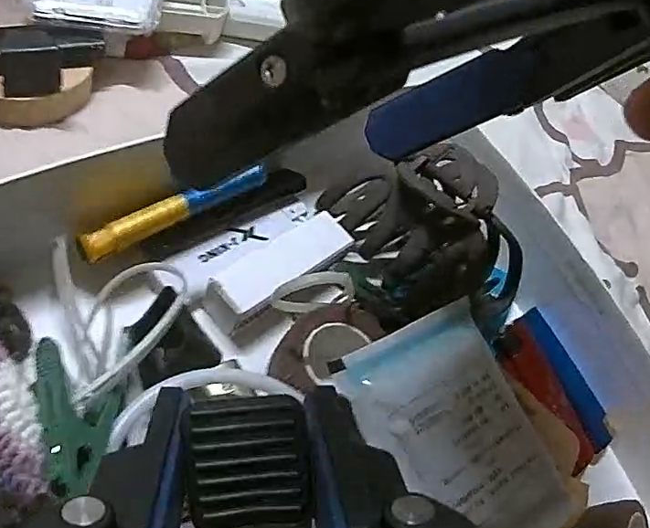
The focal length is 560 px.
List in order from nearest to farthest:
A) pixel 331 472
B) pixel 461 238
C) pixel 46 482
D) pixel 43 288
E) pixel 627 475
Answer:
pixel 331 472
pixel 46 482
pixel 43 288
pixel 461 238
pixel 627 475

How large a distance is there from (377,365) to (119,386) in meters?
0.09

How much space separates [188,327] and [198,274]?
0.03 meters

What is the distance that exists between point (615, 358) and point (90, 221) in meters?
0.24

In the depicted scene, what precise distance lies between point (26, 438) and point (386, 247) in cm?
15.0

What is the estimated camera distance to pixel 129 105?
0.875 ft

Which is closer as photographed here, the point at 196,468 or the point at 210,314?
the point at 196,468

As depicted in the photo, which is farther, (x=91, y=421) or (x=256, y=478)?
(x=91, y=421)

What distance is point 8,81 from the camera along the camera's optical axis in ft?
0.72

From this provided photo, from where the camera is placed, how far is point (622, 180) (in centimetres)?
40.0

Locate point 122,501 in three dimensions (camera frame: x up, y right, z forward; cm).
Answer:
(-3.9, -3.2, 8.1)

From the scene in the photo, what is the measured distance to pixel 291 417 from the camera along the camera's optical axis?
111 mm

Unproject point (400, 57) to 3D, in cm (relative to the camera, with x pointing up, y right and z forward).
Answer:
(2.8, 1.1, 7.3)

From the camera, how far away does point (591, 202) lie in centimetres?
36.5

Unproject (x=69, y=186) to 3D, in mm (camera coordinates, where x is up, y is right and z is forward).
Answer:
(26, -85, 174)

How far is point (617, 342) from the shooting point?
0.25m

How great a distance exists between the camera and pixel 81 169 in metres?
0.17

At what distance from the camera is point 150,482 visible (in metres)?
0.09

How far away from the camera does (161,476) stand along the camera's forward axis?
8.8 cm

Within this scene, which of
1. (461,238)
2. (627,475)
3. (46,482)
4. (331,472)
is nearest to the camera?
(331,472)

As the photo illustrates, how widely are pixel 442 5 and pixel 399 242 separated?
0.17 m

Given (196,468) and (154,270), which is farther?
(154,270)

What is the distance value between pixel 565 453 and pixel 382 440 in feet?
0.29
